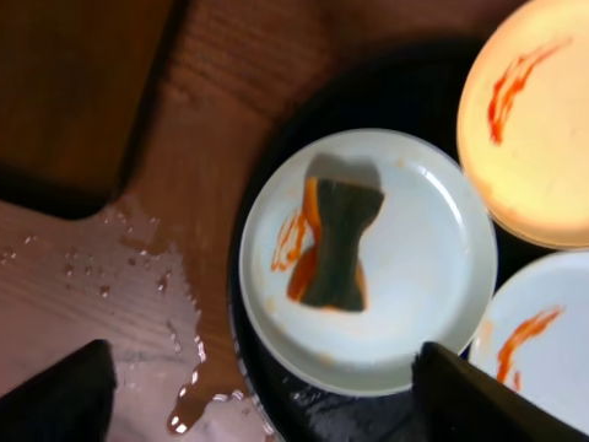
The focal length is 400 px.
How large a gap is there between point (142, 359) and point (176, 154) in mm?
152

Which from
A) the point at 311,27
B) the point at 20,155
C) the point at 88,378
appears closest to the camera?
the point at 88,378

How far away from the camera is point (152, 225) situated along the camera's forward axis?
28.4cm

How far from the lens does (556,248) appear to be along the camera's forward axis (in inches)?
12.73

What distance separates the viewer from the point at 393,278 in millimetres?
307

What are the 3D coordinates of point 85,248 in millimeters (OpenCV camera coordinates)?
(-151, 20, 276)

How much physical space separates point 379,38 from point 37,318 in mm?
329

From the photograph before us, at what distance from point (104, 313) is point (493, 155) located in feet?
1.014

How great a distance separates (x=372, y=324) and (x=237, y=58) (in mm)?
223

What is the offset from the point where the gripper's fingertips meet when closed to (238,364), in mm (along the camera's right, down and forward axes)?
(-33, 72, 197)

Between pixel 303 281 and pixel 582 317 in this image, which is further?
pixel 582 317

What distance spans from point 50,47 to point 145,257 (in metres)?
0.165

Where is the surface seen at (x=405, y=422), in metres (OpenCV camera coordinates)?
(0.084, 0.154, 0.309)

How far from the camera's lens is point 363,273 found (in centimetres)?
30.3

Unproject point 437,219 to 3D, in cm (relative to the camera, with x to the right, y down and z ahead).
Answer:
(10.7, -0.1, 31.0)

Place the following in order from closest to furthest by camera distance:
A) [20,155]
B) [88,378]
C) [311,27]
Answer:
[88,378] → [20,155] → [311,27]

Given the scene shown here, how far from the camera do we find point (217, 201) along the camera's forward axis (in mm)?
291

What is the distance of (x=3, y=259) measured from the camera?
0.267m

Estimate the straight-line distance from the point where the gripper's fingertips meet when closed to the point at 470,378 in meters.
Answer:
0.045

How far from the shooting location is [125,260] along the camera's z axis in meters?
0.280

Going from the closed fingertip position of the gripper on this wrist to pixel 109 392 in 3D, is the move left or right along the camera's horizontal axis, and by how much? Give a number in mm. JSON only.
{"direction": "left", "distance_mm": 37}

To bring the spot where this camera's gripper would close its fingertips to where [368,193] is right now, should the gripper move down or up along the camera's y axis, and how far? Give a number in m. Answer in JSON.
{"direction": "up", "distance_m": 0.052}

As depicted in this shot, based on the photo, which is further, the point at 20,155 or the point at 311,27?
the point at 311,27

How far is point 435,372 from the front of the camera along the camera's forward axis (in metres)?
0.088

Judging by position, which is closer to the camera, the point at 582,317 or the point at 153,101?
the point at 153,101

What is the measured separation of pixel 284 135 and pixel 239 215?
6.6 centimetres

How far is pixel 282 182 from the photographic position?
284 millimetres
